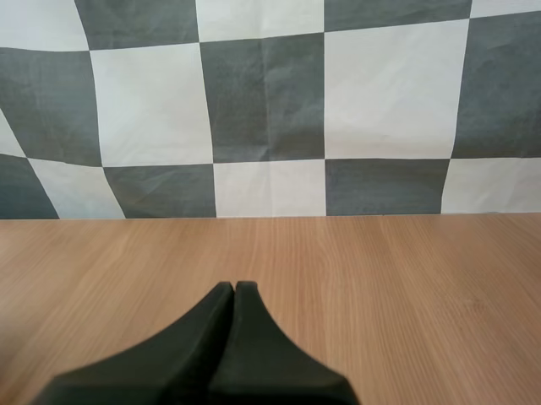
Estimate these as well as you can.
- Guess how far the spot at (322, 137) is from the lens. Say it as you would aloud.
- seventeen inches
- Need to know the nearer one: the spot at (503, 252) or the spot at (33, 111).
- the spot at (503, 252)
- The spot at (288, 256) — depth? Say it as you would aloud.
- fifteen inches
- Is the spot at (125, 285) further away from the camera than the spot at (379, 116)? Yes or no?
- no
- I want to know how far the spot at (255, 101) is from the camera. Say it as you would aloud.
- seventeen inches
